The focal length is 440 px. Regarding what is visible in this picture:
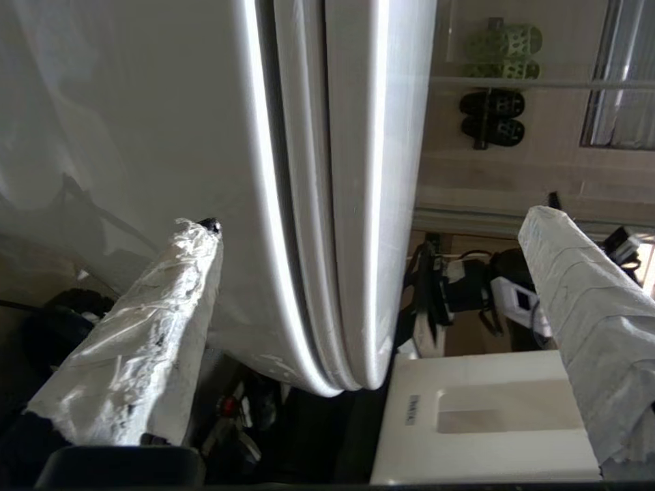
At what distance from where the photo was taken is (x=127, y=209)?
0.229 metres

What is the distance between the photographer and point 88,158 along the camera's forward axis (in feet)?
0.723

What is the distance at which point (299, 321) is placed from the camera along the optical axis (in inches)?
9.12

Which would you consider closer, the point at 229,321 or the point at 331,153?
the point at 331,153

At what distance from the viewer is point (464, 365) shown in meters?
0.494

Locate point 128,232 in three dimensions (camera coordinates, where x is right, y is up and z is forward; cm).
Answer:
(-10.9, 0.7, 24.4)

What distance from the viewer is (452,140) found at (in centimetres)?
187.1

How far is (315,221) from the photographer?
192 mm

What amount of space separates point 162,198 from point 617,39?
75.75 inches

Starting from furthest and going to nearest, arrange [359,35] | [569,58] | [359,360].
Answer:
[569,58] > [359,360] > [359,35]

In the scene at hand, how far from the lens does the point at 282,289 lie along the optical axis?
21.3 cm

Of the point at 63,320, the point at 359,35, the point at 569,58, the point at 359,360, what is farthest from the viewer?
the point at 569,58

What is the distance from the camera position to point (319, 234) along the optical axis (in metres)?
0.196

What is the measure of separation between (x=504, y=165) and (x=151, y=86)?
187.8cm

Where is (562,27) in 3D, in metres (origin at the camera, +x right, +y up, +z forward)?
(0.855, 0.794, 1.614)

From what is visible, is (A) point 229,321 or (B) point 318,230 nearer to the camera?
(B) point 318,230

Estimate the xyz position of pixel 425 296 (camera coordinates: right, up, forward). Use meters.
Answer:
(0.150, -0.079, 0.687)

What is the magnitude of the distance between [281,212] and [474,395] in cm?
37.3

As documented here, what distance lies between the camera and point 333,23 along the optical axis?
0.150 m

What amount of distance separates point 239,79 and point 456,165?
6.098 ft

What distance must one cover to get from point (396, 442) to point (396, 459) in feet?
0.062

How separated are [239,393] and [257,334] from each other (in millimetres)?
386

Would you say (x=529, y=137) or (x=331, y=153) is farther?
(x=529, y=137)
